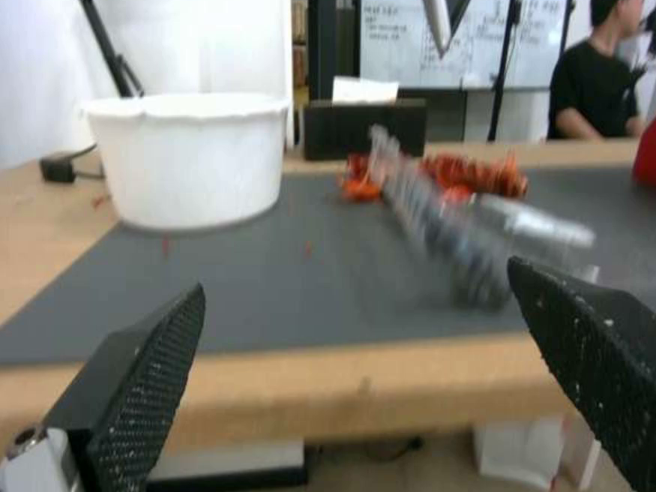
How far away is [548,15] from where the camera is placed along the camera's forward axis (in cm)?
253.5

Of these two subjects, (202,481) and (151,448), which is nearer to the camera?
(151,448)

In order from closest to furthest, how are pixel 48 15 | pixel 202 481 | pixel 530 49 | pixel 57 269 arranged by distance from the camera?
pixel 57 269, pixel 48 15, pixel 202 481, pixel 530 49

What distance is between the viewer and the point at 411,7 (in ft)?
7.821

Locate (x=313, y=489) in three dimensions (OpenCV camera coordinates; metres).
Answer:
(-0.044, 0.541, 1.066)

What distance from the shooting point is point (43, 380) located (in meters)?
0.190

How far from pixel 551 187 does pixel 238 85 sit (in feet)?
1.955

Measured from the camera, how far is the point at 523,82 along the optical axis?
2669mm

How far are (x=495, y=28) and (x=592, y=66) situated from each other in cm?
95.6

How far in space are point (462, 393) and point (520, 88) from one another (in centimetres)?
297.8

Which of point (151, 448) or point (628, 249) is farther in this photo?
point (628, 249)

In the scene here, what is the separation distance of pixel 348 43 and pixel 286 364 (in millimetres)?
2658

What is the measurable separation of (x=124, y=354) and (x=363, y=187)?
40.0cm

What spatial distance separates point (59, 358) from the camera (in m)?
0.203

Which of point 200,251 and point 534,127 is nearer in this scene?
point 200,251

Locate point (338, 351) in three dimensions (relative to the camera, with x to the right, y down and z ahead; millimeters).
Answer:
(6, 47, 215)

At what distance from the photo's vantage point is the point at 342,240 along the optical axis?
35.3cm

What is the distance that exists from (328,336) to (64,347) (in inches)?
6.26

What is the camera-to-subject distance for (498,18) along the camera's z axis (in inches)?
97.86

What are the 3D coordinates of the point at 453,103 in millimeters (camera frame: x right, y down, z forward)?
(958, -818, 2787)

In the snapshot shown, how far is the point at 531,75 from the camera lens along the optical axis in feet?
8.721

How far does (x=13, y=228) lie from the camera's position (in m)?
0.382

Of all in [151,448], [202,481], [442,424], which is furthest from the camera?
[202,481]
